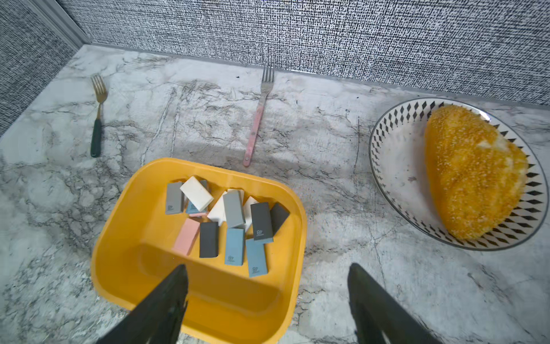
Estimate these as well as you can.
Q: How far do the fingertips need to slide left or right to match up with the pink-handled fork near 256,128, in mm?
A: Left: 25 mm.
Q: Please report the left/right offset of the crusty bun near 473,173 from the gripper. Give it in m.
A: Right: 0.231 m.
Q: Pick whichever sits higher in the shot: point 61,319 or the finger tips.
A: The finger tips.
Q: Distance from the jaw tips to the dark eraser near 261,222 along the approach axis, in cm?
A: 13.9 cm.
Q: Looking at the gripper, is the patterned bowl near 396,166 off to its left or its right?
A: Right.
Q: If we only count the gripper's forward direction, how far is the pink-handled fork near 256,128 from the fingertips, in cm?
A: 28.5 cm.
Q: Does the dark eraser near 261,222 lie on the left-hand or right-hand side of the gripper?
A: Left.
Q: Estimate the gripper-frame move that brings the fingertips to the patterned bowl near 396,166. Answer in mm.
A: Right: 195 mm, down: 44 mm, forward: 207 mm.
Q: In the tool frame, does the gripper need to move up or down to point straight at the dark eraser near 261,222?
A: Down.
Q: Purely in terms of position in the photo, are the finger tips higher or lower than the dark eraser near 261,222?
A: Lower.
